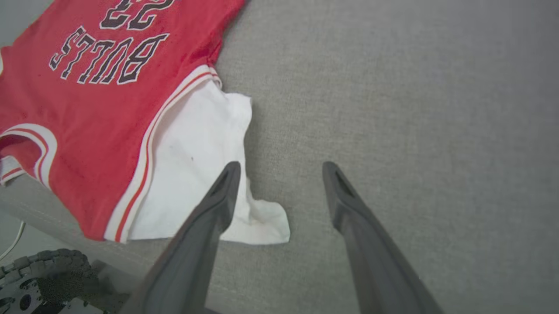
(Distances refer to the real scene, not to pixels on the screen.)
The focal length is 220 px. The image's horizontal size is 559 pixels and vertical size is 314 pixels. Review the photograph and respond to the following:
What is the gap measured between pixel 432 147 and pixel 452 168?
19 millimetres

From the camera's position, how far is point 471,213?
135 millimetres

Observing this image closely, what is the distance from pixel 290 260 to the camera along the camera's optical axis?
0.460 ft

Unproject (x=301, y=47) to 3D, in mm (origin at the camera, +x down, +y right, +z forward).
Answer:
(-101, 22, 199)

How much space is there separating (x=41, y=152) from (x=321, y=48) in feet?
0.955

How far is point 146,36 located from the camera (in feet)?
0.758

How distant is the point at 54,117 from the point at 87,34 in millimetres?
117

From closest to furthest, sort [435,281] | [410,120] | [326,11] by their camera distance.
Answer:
1. [435,281]
2. [410,120]
3. [326,11]

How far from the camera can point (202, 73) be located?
0.185 m

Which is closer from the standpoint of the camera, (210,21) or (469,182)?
(469,182)

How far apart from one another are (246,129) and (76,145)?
171 millimetres

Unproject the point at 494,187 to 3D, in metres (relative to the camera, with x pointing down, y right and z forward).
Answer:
(0.022, 0.146, 0.138)

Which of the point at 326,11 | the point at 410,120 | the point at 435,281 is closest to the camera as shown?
the point at 435,281

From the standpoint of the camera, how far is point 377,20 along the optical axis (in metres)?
0.204

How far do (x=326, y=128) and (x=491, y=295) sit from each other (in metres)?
0.147

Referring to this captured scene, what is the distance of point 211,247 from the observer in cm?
7.1

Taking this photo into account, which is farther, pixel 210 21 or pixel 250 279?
pixel 210 21

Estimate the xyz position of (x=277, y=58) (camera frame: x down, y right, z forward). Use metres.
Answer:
(-0.089, -0.001, 0.197)

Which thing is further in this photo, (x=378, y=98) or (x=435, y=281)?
(x=378, y=98)

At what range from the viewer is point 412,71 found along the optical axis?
0.177 meters

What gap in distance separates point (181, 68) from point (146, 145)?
80 mm

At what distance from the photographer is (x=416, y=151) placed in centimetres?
15.2

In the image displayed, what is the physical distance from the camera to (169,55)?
0.214m
